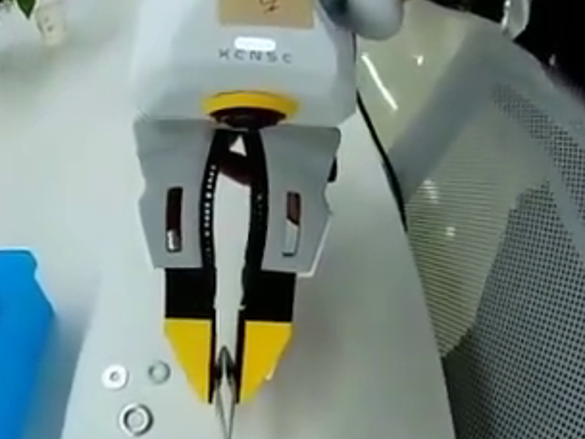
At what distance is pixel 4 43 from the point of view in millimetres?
705

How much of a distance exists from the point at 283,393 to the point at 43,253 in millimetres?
212

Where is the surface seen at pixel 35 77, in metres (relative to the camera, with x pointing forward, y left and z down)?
(0.525, 0.392, -0.242)

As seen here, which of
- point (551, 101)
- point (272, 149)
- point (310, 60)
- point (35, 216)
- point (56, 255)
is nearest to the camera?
point (310, 60)

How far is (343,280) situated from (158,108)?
0.635 ft

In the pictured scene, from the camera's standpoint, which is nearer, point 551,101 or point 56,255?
point 551,101

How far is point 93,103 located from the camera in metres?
0.450

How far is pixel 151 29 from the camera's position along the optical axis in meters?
0.100

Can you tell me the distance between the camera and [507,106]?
287mm

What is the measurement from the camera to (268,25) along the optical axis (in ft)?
0.317

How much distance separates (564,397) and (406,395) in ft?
0.325

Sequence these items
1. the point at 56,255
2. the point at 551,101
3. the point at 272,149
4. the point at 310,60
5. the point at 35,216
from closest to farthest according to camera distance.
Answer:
the point at 310,60, the point at 272,149, the point at 551,101, the point at 56,255, the point at 35,216

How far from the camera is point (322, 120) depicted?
0.433 feet

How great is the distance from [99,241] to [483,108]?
32.9 centimetres

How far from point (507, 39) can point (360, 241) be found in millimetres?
208

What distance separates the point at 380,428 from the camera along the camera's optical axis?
7.99 inches

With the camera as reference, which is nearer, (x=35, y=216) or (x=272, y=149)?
(x=272, y=149)

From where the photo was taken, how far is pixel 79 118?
1.385 feet

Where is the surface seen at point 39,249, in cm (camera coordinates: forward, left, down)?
(27.6, 19.8, 1.9)

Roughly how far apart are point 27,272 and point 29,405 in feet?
0.269

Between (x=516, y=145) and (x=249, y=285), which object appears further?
(x=516, y=145)

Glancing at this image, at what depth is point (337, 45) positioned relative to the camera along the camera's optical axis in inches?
4.07

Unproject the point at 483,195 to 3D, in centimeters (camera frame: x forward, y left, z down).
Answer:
(29.9, -15.3, -2.3)
